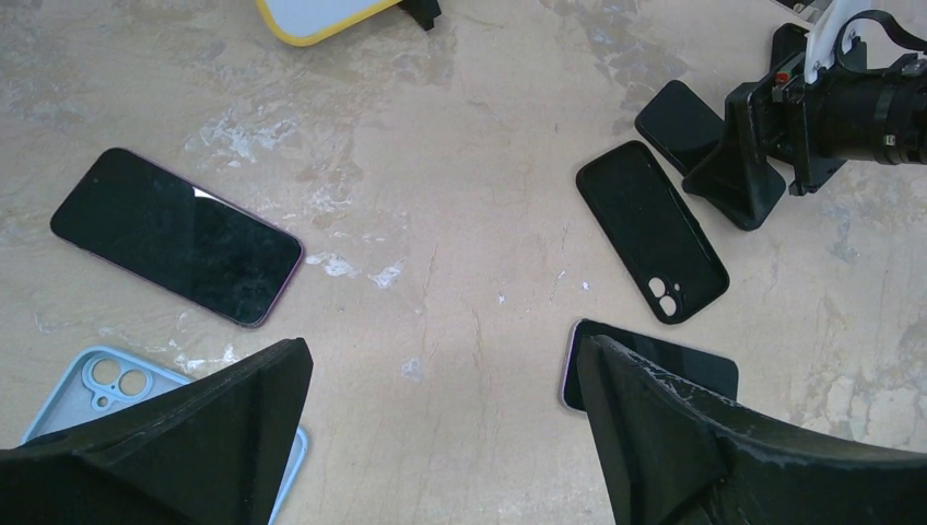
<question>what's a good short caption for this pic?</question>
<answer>phones and cases laid out</answer>
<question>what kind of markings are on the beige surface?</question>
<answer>worn, whitish patches and scratches</answer>
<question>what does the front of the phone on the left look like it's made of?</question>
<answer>shiny glass</answer>
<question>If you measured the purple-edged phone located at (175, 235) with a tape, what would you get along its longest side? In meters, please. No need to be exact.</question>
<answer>0.15</answer>
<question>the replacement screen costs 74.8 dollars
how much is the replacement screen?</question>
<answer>the replacement screen costs 74.8 dollars.</answer>
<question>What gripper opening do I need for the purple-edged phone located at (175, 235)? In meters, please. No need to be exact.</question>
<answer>0.07</answer>
